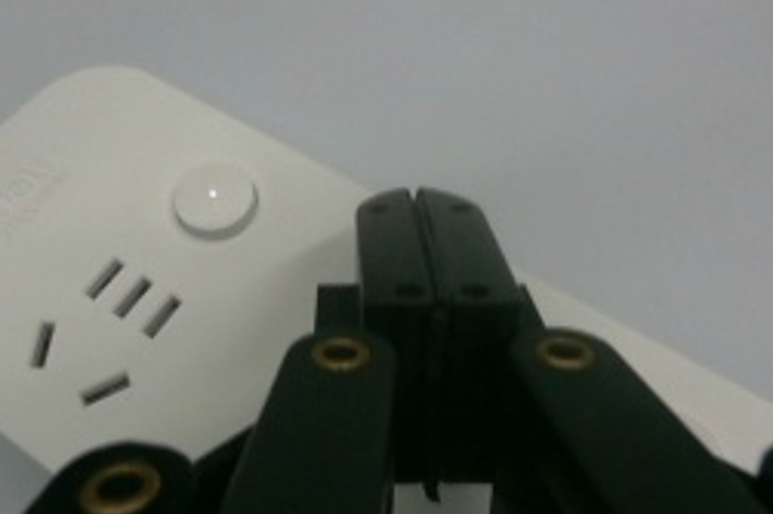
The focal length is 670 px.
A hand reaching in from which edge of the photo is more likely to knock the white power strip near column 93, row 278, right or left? left
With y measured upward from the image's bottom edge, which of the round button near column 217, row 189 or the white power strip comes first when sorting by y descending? the round button
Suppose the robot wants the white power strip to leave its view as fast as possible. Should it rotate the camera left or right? right
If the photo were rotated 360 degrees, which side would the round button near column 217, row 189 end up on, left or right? left
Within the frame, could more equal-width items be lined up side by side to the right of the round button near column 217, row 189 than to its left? yes
